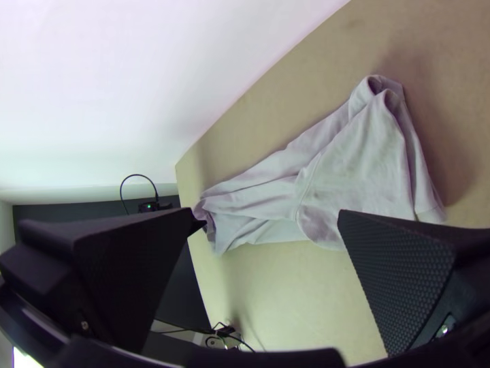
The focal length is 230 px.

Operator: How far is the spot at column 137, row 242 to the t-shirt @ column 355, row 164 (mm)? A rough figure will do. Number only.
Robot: 253
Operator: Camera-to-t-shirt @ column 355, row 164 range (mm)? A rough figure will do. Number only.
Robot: 256
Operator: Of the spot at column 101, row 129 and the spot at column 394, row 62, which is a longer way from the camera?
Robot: spot at column 101, row 129
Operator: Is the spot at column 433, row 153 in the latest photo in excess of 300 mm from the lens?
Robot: no
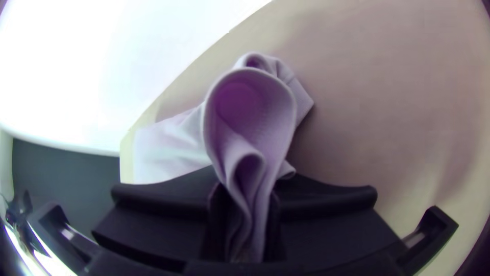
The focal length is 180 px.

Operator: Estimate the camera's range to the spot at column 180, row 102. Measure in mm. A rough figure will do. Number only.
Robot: 215
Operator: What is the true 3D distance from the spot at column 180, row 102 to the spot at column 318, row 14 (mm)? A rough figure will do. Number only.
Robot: 184
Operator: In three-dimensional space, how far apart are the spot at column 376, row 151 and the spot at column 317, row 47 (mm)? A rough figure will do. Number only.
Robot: 73
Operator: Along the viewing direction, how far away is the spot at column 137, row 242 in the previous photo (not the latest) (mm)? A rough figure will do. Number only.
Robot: 70
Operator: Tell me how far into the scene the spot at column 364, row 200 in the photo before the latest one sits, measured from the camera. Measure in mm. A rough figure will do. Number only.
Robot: 260
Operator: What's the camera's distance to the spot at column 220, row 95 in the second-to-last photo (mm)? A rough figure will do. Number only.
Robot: 522
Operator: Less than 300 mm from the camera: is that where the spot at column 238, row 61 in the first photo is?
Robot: no
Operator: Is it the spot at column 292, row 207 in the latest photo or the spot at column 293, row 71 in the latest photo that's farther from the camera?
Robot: spot at column 293, row 71 in the latest photo
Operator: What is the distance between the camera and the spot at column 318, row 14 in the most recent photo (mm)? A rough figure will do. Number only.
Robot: 101
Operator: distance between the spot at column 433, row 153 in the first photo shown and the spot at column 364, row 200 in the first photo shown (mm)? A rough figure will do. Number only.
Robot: 103
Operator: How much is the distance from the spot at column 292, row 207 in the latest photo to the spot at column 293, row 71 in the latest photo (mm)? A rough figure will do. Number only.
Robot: 93
